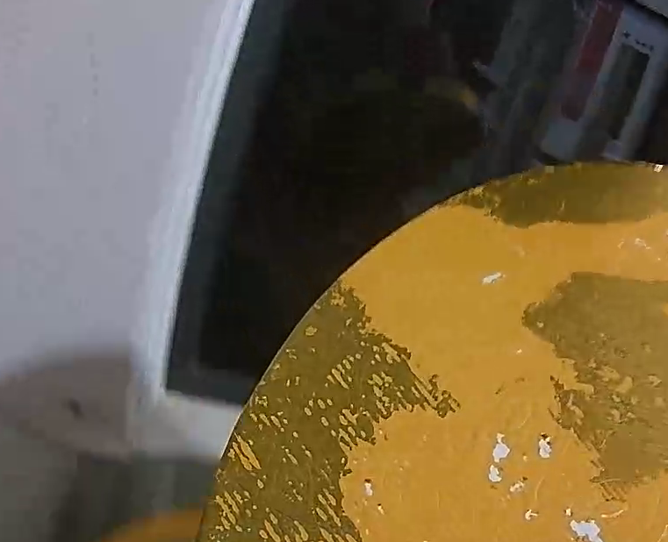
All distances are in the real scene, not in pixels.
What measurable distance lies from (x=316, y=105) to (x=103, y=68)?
22.2 centimetres

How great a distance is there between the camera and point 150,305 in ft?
1.975

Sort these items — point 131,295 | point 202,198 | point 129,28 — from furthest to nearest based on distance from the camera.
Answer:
point 202,198 > point 131,295 > point 129,28

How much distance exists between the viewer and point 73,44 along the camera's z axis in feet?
1.638

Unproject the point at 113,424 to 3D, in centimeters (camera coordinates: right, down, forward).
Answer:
(-22.3, 14.5, 61.9)

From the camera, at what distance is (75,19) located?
0.492m

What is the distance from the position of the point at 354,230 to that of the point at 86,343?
0.295 meters

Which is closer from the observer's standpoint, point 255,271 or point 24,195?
point 24,195

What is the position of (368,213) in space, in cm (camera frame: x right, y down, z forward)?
(3.5, -6.1, 68.9)

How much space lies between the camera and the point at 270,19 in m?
0.612

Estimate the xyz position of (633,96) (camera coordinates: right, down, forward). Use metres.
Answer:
(0.319, -0.208, 0.657)

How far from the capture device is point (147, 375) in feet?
2.154

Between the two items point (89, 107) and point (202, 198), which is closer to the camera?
point (89, 107)

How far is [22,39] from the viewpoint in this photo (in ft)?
1.618

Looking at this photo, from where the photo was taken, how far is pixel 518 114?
2.177 feet

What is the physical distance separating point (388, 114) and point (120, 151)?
269 millimetres

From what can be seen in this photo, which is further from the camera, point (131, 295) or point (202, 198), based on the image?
point (202, 198)

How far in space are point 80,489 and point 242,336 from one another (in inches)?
9.67

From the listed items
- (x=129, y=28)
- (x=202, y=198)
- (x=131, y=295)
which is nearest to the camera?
(x=129, y=28)

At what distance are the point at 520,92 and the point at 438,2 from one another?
0.128 m

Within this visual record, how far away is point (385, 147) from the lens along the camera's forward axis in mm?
667

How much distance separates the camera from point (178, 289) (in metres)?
0.697

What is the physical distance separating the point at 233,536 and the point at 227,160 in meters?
0.565
